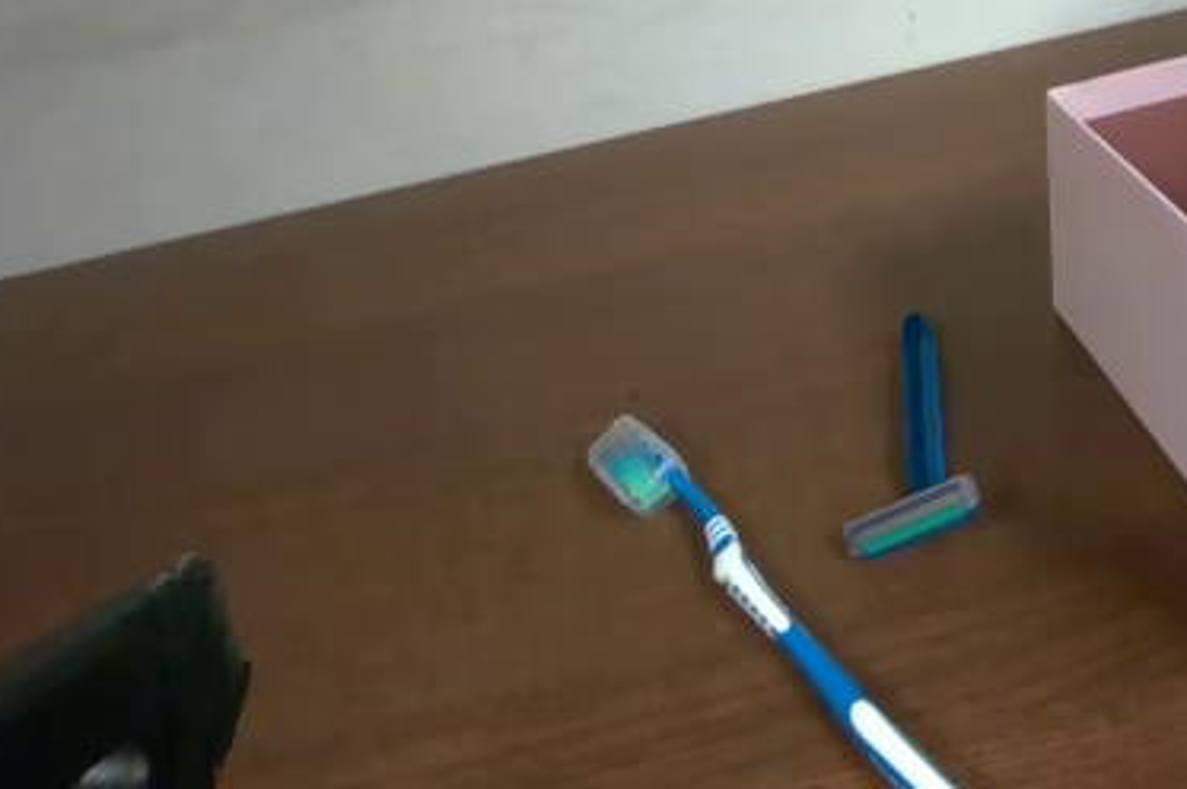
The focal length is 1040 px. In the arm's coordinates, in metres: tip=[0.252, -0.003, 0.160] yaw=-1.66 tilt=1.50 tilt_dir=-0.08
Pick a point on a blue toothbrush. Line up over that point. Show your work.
Blue toothbrush: at (638, 466)
Going straight down, the gripper lands: below the picture
Gap right in the picture ≈ -0.067 m
Gap up in the picture ≈ 0.202 m
Picture right, in the arm's axes = (cos(yaw), sin(yaw)) = (cos(-1.66), sin(-1.66)) = (-0.089, -0.996)
Picture up, in the arm's axes = (-sin(yaw), cos(yaw)) = (0.996, -0.089)
Move = gap right * picture right + gap up * picture up = -0.067 * (-0.089, -0.996) + 0.202 * (0.996, -0.089) = (0.207, 0.049) m
New position = tip + move = (0.252, -0.003) + (0.207, 0.049) = (0.459, 0.046) m
Distance to move = sqrt(0.207^2 + 0.049^2) = 0.213 m
Lined up already (within 0.02 m)? 0.213 >= 0.02, so no
